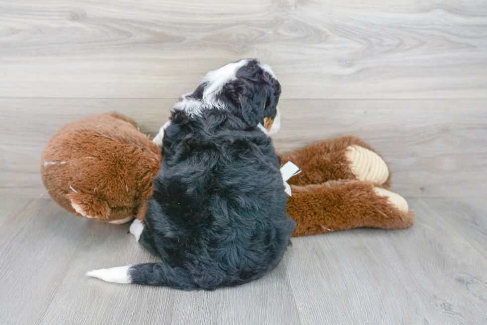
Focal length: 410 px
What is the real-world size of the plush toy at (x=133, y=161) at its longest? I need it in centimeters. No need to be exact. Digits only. 48
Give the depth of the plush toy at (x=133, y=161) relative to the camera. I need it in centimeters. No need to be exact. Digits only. 51
